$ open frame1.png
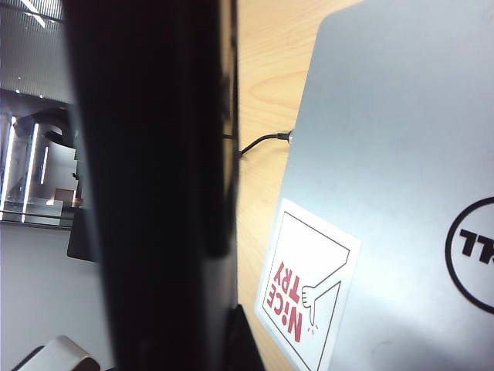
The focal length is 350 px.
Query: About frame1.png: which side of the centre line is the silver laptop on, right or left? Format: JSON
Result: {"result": "right"}
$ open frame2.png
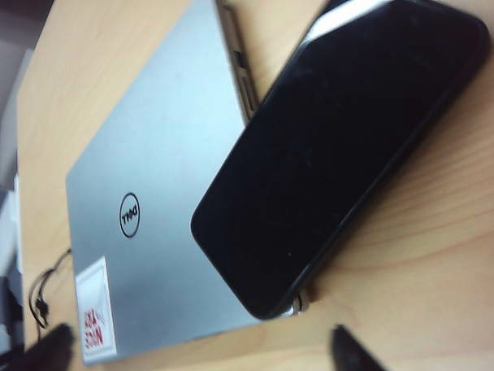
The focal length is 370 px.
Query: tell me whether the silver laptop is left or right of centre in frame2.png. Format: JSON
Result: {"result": "left"}
